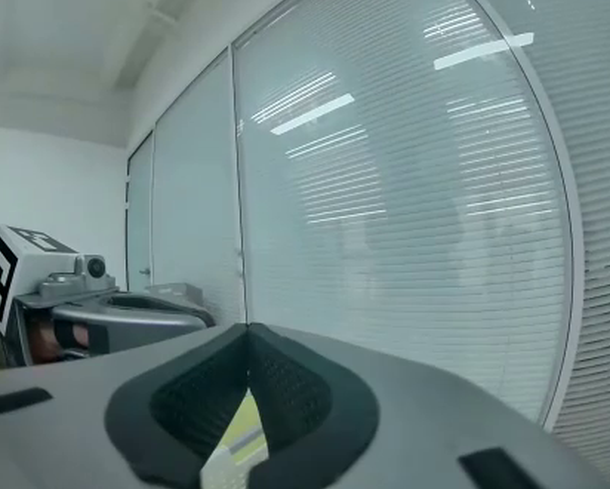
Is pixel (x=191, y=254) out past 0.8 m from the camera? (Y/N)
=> Y
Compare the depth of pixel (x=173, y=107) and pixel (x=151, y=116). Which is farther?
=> Pixel (x=151, y=116)
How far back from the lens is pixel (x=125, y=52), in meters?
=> 1.38 m
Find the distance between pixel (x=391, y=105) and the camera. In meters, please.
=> 0.61 m
